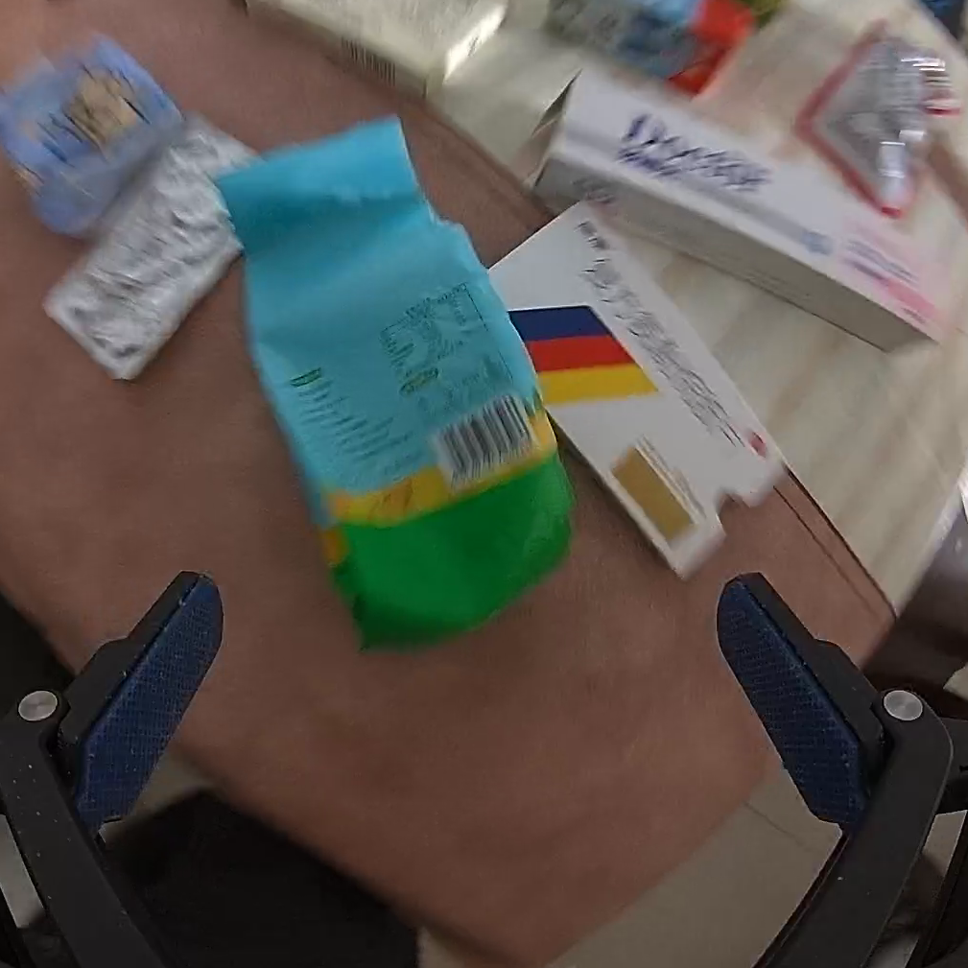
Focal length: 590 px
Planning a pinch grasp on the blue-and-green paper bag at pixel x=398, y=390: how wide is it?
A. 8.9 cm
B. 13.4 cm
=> A
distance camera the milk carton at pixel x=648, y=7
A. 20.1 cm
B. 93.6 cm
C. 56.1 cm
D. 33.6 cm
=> A
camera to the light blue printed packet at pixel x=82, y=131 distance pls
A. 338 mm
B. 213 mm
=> B
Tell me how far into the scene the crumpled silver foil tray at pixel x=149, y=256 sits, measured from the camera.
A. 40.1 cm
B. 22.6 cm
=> B
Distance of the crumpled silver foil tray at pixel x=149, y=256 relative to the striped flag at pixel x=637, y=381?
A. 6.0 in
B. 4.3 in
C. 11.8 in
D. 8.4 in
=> D
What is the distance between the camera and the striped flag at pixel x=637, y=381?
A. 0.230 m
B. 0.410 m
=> A
